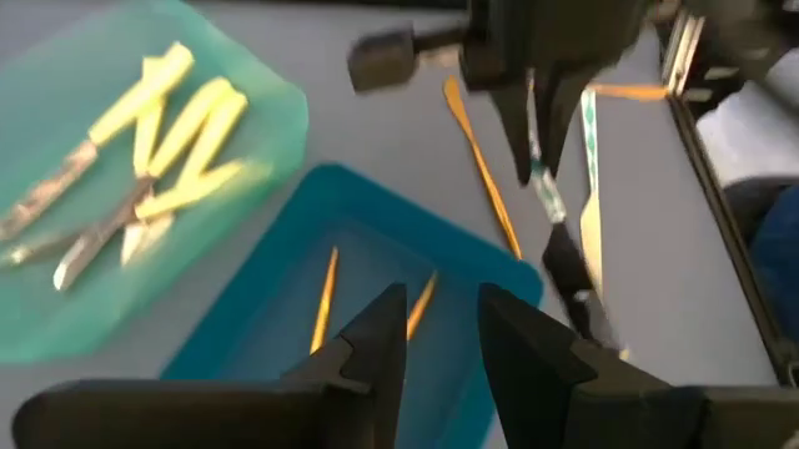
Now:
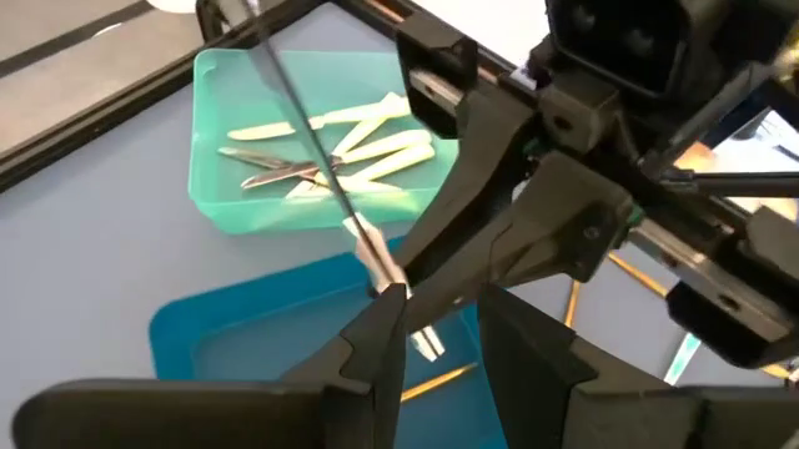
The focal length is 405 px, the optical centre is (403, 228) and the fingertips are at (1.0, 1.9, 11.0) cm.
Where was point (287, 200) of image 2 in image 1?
[127, 263]
